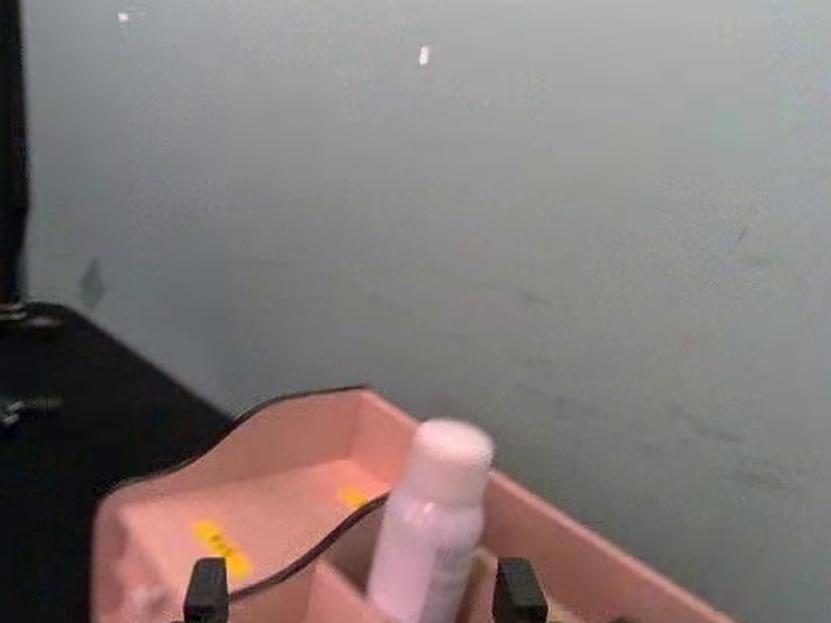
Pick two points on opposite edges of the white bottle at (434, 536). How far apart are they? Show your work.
Actual span ≈ 4.1 cm
Endpoints: (384, 522), (475, 549)
Span in pixels = √((475 - 384)² + (549 - 522)²) = 95 px
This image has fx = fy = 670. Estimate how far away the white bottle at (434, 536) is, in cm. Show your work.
Depth = focal length × actual span / span in pixels = 670 × 4.1 / 95 = 28.9 cm
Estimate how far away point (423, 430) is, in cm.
29.2
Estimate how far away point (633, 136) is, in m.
0.383
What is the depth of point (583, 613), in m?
0.341
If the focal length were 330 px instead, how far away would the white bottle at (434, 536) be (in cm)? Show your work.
Depth = focal length × actual span / span in pixels = 330 × 4.1 / 95 = 14.2 cm
